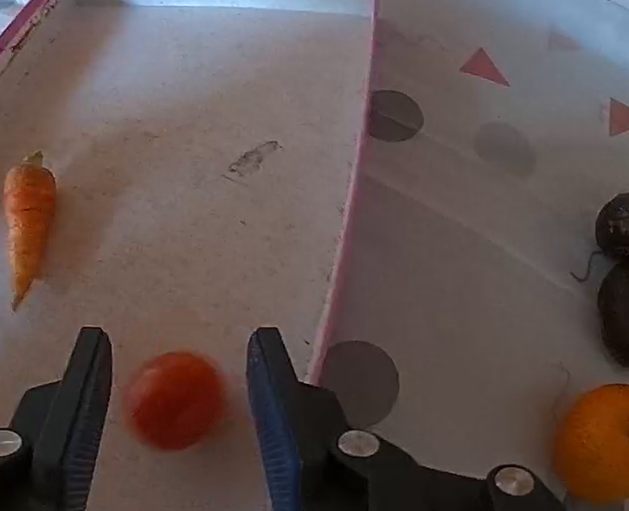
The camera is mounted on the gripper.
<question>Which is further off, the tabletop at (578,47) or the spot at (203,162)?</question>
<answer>the tabletop at (578,47)</answer>
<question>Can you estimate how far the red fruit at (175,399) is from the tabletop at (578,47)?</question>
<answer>~0.273 m</answer>
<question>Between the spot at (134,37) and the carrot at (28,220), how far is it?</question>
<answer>~0.129 m</answer>
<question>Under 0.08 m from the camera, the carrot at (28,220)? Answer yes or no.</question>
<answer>no</answer>
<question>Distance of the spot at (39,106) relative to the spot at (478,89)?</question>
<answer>~0.217 m</answer>
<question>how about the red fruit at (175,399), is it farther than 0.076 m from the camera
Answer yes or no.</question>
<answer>yes</answer>
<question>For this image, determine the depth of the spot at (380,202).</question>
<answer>~0.207 m</answer>
